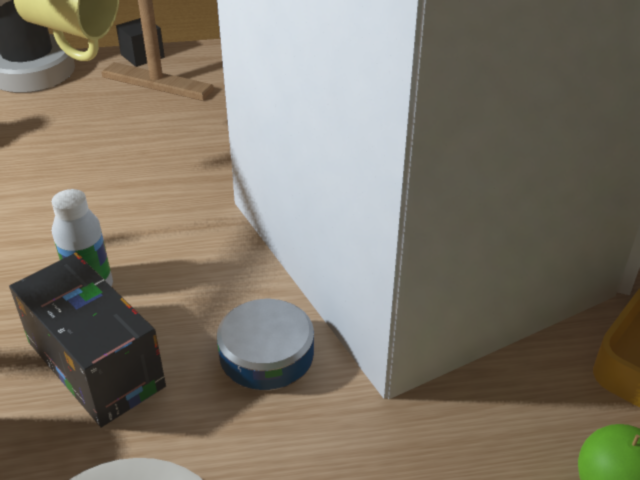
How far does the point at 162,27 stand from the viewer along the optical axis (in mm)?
2824

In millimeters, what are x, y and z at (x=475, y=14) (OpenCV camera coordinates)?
(93, -134, 473)

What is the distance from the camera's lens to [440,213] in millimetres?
566

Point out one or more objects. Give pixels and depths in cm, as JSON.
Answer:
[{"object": "can", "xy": [265, 344], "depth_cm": 68.0}, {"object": "box", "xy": [90, 337], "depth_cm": 63.3}]

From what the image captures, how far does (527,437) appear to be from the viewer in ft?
2.132

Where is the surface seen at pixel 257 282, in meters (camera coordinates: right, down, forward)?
(-0.062, 0.042, 0.790)

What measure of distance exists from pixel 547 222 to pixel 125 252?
0.428 metres

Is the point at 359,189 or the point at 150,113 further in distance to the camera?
the point at 150,113

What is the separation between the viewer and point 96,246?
2.433ft

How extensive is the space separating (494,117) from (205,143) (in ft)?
1.693

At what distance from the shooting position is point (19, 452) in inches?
25.12

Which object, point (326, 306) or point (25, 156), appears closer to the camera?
point (326, 306)

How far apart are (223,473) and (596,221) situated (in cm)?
37.4

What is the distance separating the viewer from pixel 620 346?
0.722 metres

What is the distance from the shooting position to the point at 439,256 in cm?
59.6

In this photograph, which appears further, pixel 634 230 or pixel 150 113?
pixel 150 113

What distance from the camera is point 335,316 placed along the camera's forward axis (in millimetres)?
720

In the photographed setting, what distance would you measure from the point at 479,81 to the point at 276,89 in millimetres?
220
